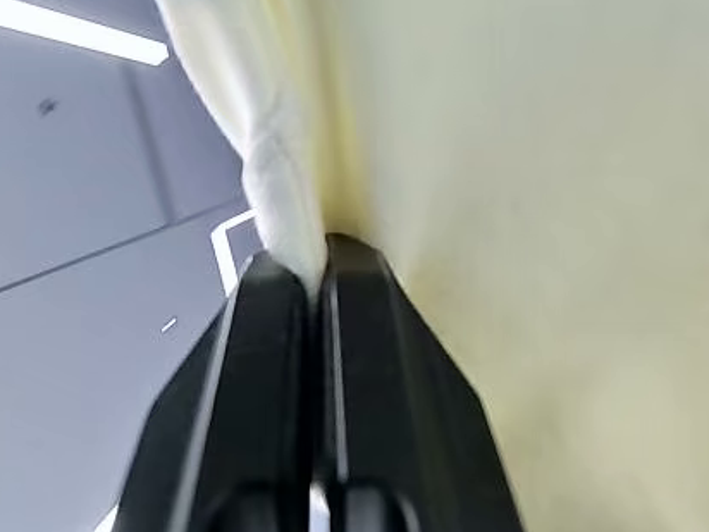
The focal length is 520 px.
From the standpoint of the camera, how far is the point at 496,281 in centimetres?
10.2

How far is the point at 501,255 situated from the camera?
0.102 meters

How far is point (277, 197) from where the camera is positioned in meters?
0.074

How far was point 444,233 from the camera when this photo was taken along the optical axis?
9.7 cm

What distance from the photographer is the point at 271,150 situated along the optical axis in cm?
7.4

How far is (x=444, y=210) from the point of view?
0.316 ft

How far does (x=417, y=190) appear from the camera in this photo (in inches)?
3.69
